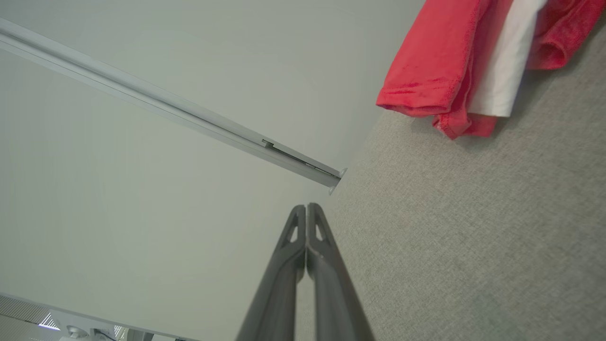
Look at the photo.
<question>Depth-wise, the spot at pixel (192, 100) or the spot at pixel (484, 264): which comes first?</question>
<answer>the spot at pixel (484, 264)</answer>
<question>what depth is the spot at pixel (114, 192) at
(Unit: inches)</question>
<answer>27.4 in</answer>
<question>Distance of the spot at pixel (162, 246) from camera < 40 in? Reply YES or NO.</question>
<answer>YES</answer>
